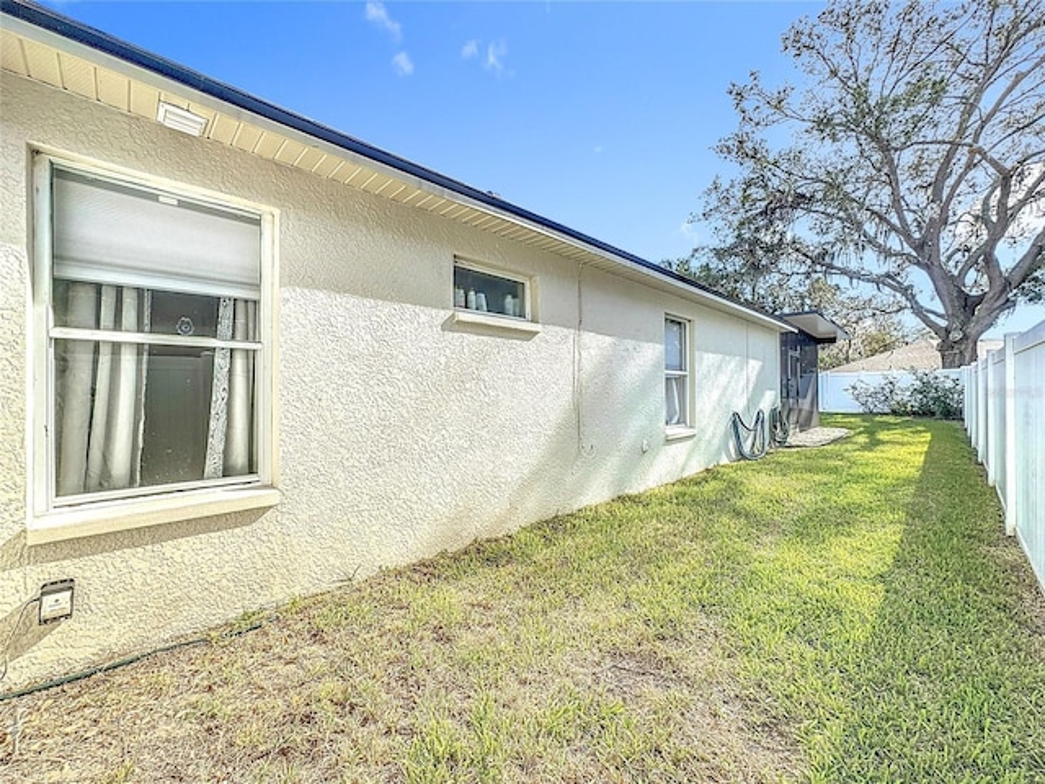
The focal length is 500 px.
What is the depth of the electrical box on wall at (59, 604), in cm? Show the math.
Edge pixels: (56, 580), (56, 621)
Physical span ≈ 22.0 cm
Span in pixels = 621 - 580 = 41 px
Distance = focal length · physical span / span in pixels = 500 · 22.0 / 41 = 268.3 cm
